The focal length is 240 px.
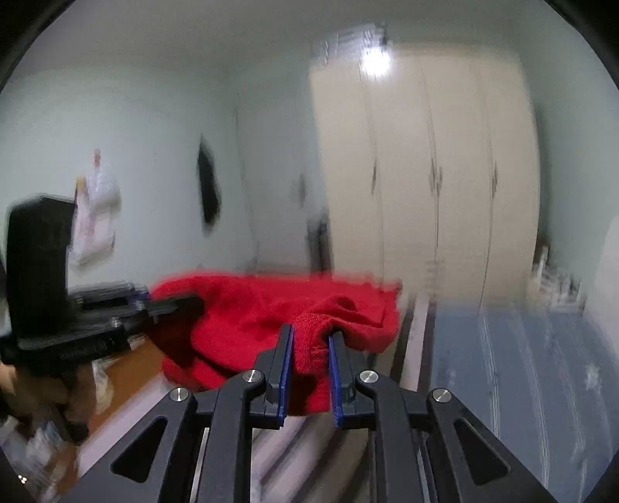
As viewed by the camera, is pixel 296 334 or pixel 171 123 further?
pixel 171 123

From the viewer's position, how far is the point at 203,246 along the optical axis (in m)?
2.329

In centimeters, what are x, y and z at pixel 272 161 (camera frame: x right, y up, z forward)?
(-38.4, 114.5, 235.0)

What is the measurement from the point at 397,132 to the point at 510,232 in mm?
1014

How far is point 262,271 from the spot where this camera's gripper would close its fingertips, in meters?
2.875

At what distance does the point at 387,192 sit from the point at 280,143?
4.491 ft

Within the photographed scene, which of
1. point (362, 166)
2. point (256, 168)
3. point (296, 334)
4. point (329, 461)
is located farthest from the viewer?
point (256, 168)

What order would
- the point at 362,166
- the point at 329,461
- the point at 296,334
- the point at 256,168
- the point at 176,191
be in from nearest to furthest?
the point at 296,334, the point at 329,461, the point at 362,166, the point at 176,191, the point at 256,168

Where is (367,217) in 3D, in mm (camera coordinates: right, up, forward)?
(408, 362, 1611)

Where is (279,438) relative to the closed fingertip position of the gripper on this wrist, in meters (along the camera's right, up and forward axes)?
(-0.082, -0.424, 0.406)

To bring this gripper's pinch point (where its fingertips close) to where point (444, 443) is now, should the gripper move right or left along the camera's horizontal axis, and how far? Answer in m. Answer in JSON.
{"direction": "right", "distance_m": 0.036}

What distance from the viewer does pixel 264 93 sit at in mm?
2085

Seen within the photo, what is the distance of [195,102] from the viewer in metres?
1.921

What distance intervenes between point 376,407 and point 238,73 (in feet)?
10.716

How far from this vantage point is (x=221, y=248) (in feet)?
8.351

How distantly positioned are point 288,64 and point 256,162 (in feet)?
3.984

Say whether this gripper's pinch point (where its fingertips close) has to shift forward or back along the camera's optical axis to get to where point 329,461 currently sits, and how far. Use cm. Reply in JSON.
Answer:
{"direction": "forward", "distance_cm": 32.3}

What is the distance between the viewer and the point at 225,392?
0.066 meters

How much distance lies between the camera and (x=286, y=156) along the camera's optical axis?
2265 millimetres

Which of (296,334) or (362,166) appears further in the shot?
(362,166)

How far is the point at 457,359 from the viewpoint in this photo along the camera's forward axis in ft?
2.245

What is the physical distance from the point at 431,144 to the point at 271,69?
197.2 centimetres

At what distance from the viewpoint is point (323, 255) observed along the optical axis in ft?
6.577

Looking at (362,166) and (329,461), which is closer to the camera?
(329,461)

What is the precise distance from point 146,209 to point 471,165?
2.523 m

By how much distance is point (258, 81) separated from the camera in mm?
2046

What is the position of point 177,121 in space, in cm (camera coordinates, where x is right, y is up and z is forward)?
(-131.8, 148.9, 179.8)
